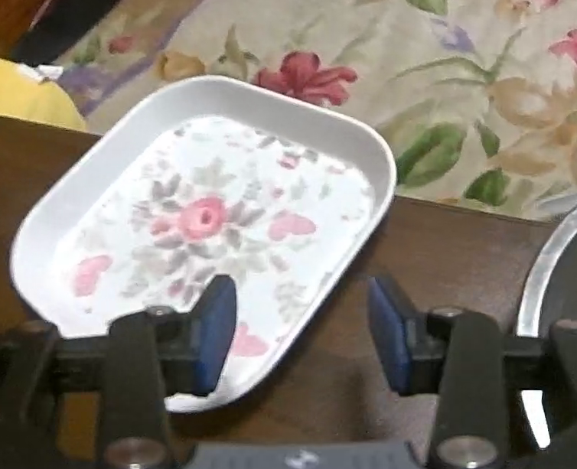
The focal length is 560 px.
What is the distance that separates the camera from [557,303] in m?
0.166

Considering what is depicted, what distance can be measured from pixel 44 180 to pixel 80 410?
0.150 metres

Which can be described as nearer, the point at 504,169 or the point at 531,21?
the point at 504,169

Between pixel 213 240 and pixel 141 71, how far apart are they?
60.1 cm

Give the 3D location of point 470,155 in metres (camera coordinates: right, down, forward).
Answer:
(0.200, -0.084, 0.598)

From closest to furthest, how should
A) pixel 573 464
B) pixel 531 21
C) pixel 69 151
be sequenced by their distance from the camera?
pixel 573 464
pixel 69 151
pixel 531 21

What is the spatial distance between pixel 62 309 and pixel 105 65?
2.093 ft

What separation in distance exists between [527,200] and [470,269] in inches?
14.86

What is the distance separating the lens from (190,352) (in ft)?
0.315

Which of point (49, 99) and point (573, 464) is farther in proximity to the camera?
point (49, 99)

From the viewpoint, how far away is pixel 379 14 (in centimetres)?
77.9

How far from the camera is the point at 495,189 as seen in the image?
22.32 inches

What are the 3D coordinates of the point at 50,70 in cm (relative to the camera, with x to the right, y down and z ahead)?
(-30.9, -20.4, 66.5)

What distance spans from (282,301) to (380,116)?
0.478m

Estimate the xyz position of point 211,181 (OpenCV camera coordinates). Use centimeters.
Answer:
(-3.7, -2.5, 27.0)

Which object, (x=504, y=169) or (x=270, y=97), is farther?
(x=504, y=169)

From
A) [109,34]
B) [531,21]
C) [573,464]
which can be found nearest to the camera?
[573,464]

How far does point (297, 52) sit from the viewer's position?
30.14 inches

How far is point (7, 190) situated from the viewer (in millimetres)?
309

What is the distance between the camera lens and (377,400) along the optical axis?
197 mm

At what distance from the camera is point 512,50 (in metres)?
0.678

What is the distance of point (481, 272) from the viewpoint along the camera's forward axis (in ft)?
0.708

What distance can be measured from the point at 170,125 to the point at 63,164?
0.072 meters
